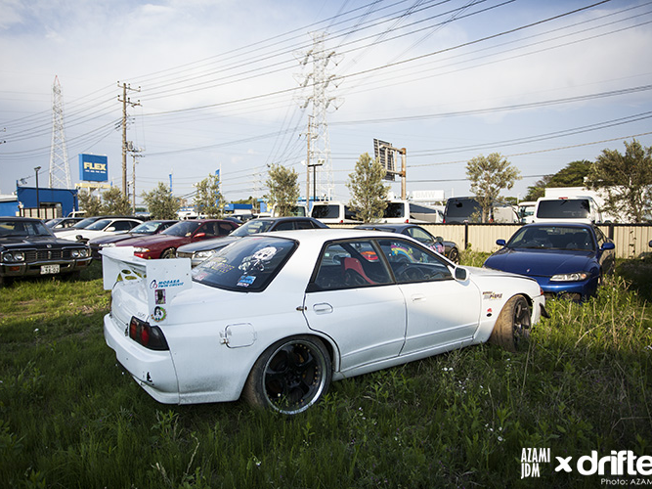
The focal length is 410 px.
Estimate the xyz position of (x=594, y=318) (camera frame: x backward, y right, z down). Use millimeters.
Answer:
(-5000, 3245, 892)

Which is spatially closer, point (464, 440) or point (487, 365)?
point (464, 440)

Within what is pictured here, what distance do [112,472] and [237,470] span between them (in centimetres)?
68

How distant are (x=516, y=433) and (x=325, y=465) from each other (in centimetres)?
126

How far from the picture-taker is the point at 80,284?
8747mm

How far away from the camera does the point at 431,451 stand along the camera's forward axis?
2.50 meters

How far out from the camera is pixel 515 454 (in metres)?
2.49

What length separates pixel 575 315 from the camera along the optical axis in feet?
17.3

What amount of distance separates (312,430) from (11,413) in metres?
2.20

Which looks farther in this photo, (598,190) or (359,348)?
(598,190)

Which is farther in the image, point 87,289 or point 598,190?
point 598,190

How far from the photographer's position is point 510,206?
21.8 meters

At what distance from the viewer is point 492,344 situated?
4431 mm

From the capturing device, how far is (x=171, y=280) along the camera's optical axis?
2792 millimetres

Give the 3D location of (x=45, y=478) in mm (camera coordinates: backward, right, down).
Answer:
(-2032, -1428, 1191)

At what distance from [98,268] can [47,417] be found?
957 cm

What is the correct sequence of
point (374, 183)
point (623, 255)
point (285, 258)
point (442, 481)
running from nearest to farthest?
point (442, 481)
point (285, 258)
point (623, 255)
point (374, 183)

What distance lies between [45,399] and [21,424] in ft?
1.81

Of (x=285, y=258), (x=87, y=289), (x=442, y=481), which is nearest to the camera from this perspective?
(x=442, y=481)

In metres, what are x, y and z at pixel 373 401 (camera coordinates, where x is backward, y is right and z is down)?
(-3.05, 0.36, 1.17)

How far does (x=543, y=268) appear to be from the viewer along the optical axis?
642 centimetres

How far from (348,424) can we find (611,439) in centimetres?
162

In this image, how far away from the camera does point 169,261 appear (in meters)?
2.86
